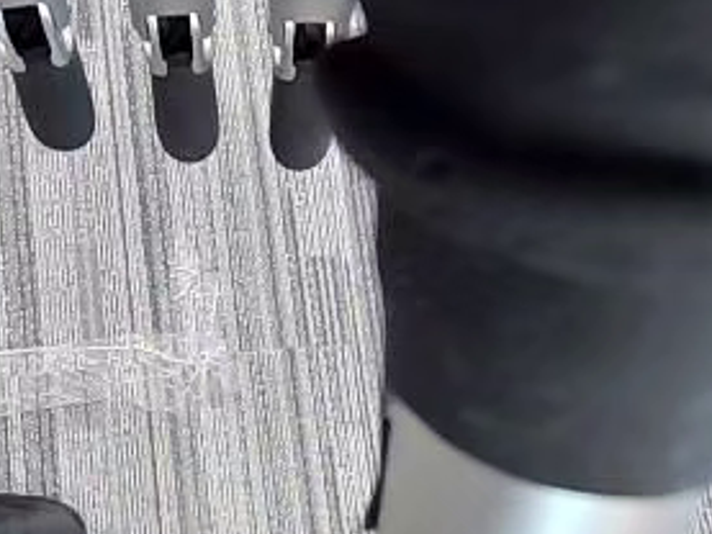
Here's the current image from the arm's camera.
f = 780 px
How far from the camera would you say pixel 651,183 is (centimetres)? It's 5.1 cm away.
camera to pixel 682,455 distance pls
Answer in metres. The depth is 0.066 m.
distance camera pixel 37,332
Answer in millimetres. I'd say 549 mm.
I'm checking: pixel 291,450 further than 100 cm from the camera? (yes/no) No.
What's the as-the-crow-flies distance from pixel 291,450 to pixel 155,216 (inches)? Close to 8.4 in.
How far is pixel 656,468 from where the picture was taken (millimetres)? I'd estimate 66 mm.
